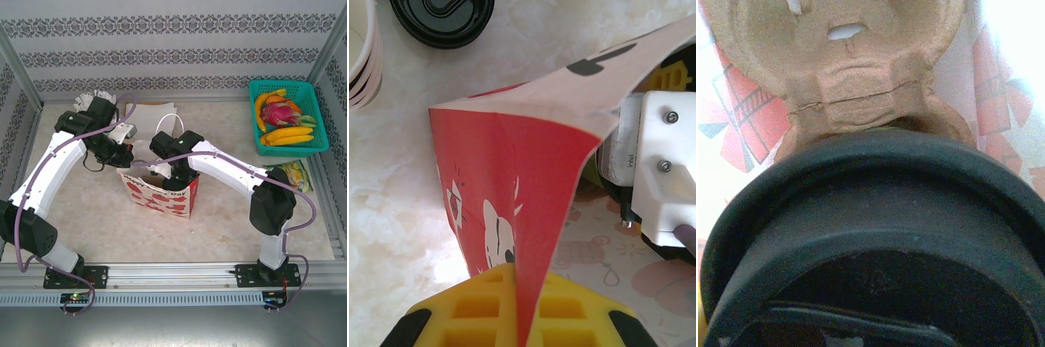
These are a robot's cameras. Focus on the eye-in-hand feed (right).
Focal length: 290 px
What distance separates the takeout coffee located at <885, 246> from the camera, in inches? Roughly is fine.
2 in
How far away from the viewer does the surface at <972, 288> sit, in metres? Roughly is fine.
0.06 m
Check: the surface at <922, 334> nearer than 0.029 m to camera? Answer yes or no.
No
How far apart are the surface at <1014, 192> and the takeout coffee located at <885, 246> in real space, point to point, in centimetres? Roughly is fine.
3 cm
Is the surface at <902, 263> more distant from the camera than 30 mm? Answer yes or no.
Yes
